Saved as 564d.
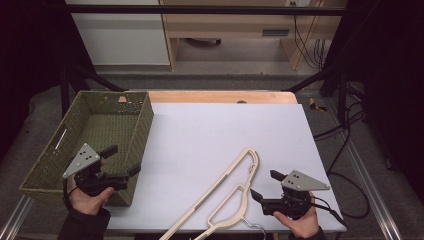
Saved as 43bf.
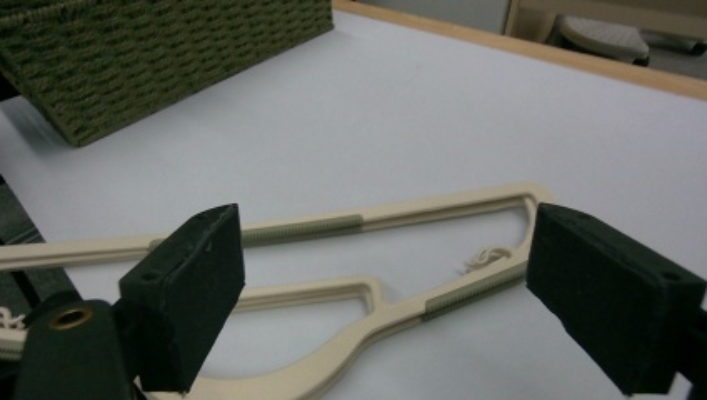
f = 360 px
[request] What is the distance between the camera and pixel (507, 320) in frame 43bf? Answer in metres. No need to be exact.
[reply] 0.21
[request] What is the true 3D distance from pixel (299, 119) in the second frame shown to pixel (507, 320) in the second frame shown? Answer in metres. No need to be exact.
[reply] 0.27
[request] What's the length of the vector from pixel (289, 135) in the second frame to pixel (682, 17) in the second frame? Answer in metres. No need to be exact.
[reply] 1.36
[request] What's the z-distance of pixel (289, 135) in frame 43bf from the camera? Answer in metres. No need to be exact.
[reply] 0.35
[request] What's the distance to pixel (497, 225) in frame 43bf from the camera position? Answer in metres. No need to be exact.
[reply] 0.26
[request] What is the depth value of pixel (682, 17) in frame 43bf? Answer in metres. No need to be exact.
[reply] 1.08
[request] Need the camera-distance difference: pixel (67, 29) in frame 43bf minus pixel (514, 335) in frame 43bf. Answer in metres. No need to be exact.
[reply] 0.11
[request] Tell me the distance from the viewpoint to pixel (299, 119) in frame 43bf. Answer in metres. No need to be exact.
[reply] 0.37
